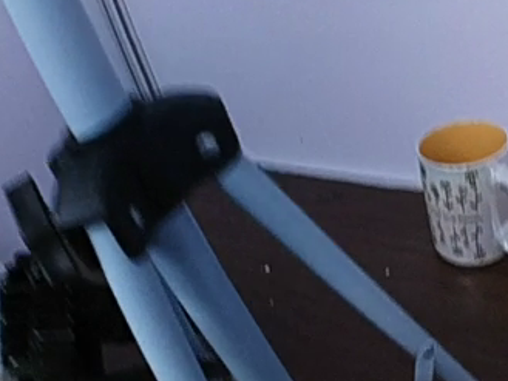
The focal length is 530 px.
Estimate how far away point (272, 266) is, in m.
0.579
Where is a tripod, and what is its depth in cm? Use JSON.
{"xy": [127, 167], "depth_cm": 13.0}
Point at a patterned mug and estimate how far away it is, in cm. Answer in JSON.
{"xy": [474, 190], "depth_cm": 43.8}
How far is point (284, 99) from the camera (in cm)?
72.1
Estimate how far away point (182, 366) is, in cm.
13.8
